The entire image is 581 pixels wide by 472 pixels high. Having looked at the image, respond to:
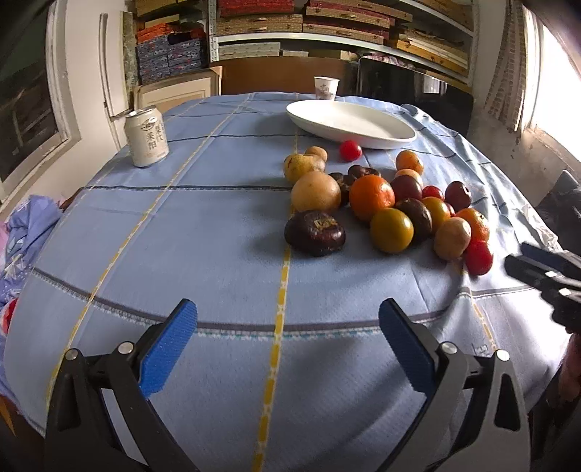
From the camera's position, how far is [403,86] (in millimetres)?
1046

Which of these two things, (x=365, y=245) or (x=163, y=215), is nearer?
(x=365, y=245)

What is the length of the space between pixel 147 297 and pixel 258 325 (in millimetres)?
88

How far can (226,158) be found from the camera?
0.296m

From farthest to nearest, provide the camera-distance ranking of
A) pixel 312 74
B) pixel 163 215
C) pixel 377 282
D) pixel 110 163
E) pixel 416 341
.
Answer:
pixel 312 74, pixel 110 163, pixel 163 215, pixel 377 282, pixel 416 341

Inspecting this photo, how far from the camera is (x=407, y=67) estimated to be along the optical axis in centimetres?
108.9

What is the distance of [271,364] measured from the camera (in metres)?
0.105

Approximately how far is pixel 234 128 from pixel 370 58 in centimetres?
134.6

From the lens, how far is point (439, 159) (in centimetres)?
35.1

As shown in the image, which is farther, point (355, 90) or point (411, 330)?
point (355, 90)

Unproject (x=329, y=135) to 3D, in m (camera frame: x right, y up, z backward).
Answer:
(0.064, 0.159, -0.312)

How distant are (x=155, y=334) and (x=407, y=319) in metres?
0.105

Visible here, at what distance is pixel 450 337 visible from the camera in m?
0.098

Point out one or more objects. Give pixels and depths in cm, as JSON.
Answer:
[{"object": "pale can", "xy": [146, 135], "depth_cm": 25.6}, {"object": "big white plate", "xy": [399, 132], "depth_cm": 38.6}, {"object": "tabletop", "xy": [203, 225], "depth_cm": 19.8}, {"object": "small white cup", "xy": [325, 88], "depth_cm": 52.4}]

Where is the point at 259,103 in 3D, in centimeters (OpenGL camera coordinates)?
(-8.1, 38.9, -55.1)

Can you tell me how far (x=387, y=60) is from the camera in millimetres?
1028

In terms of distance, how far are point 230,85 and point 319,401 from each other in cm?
155.6

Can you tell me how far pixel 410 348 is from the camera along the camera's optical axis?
0.071 meters
